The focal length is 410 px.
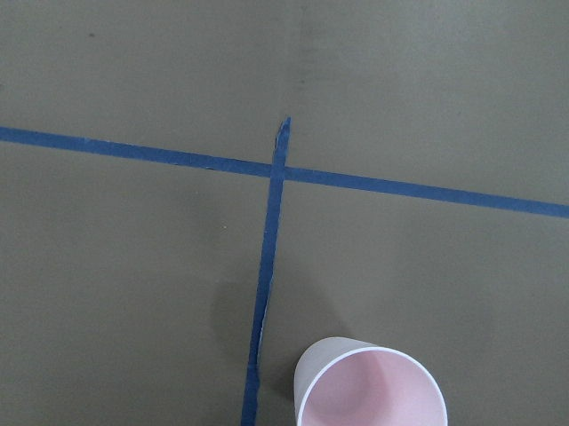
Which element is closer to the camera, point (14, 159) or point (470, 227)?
point (14, 159)

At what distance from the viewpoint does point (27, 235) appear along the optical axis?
0.272 metres

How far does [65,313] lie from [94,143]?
115 mm

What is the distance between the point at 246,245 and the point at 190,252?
38 mm

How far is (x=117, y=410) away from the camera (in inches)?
10.53

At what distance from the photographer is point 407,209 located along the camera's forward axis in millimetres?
304

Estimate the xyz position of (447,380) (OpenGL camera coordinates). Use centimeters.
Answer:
(11.6, -11.8, -29.5)

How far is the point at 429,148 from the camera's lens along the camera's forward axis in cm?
31.0

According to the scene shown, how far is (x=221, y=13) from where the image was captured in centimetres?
30.3

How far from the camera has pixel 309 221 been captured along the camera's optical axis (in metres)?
0.294

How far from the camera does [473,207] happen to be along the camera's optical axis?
310 millimetres

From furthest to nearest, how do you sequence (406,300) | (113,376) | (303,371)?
(406,300), (113,376), (303,371)

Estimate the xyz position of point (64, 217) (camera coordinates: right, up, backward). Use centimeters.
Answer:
(-14.7, -0.2, -27.6)

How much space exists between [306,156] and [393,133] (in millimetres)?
69

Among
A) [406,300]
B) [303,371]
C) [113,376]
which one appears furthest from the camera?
[406,300]

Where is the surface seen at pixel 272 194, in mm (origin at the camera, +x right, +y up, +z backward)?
(-9, 15, -293)

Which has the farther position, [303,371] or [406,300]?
[406,300]

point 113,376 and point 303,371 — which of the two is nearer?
point 303,371

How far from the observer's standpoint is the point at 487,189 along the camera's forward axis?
312 mm

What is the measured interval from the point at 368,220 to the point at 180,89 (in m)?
0.164

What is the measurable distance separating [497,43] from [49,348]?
39.5 cm

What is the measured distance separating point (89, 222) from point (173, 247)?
58 millimetres

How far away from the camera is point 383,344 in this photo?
0.292 metres
